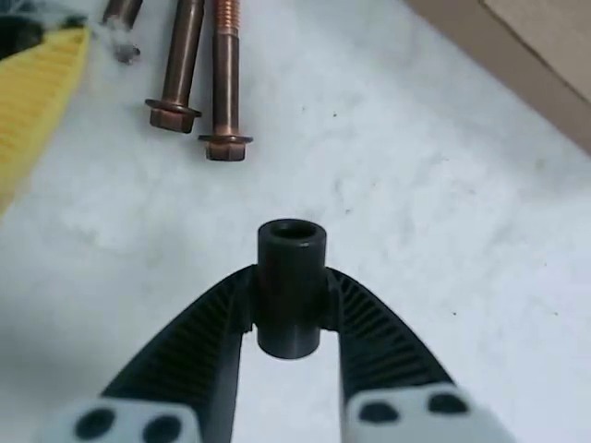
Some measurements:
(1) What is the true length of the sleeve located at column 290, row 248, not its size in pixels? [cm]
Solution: 4 cm
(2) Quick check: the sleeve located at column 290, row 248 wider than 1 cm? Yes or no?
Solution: Yes
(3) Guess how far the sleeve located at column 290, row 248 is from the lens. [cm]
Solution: 11 cm
